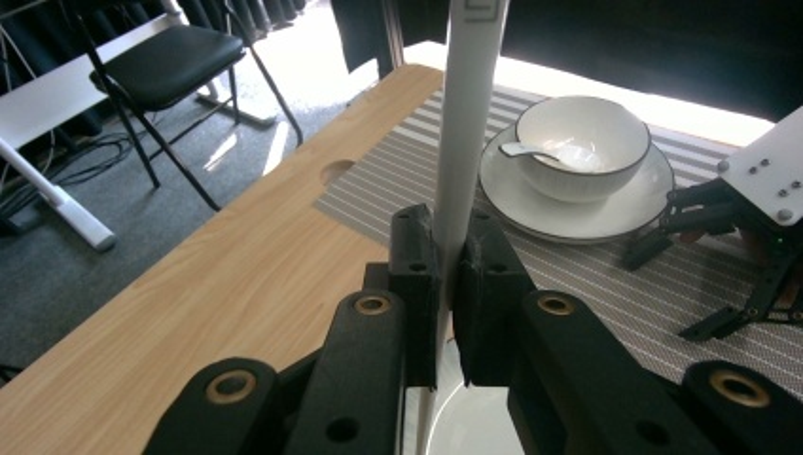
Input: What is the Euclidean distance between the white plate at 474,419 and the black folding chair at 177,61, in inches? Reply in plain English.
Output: Straight-line distance, the white plate at 474,419 to the black folding chair at 177,61: 50.8 inches.
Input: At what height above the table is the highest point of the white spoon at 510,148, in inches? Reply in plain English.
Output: Measured up from the table, the highest point of the white spoon at 510,148 is at 3.6 inches.
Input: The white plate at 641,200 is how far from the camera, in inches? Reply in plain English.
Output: Measured from the camera, the white plate at 641,200 is 15.2 inches away.
